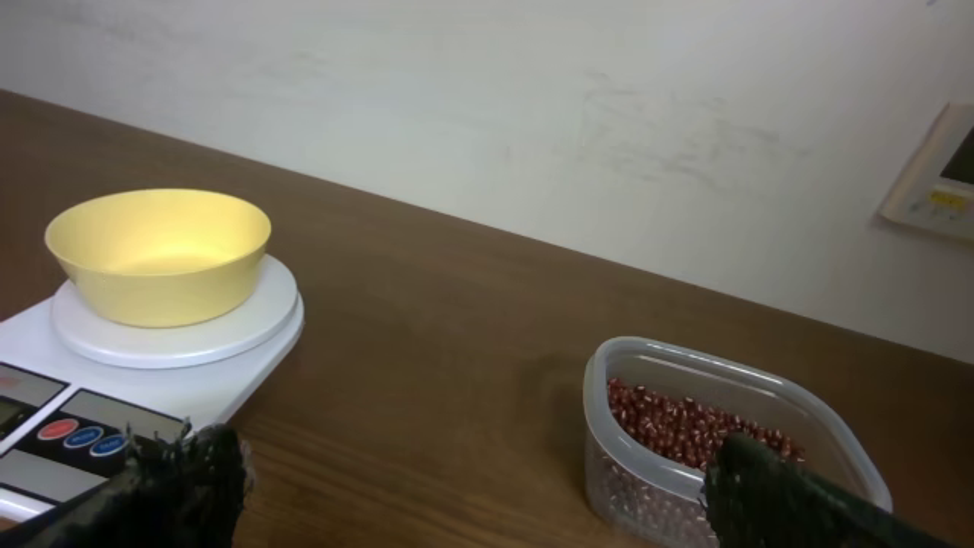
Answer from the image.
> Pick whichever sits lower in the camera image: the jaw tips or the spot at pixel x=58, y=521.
The spot at pixel x=58, y=521.
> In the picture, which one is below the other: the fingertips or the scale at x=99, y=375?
The fingertips.
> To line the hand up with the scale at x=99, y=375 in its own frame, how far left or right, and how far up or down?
Left: 8.5 inches; down: 3.7 inches.
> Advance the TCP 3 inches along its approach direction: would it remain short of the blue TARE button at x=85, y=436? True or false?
True.
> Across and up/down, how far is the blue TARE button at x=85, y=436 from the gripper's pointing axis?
Left: 7.9 inches; down: 4.2 inches.
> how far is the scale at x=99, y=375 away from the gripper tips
Around 11.0 inches.
